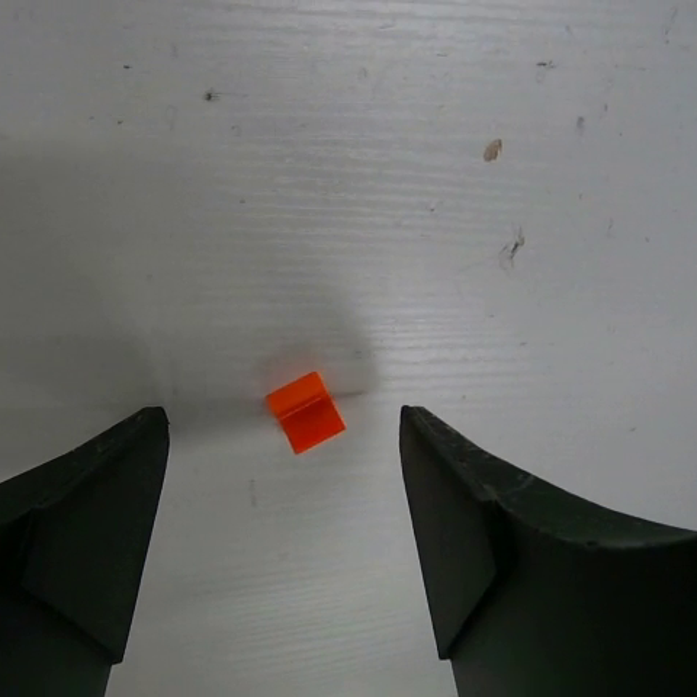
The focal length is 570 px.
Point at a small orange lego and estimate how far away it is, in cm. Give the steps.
Location: (305, 411)
Opposite edges: (289, 382), (320, 442)
Span in pixels = √((320 − 289)² + (442 − 382)²) = 68 px
Physical span ≈ 1.9 cm
Depth = focal length × physical span / span in pixels = 570 × 1.9 / 68 = 15.9 cm
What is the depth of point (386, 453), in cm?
17.2
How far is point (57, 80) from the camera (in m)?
0.116
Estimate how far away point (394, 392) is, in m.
0.163
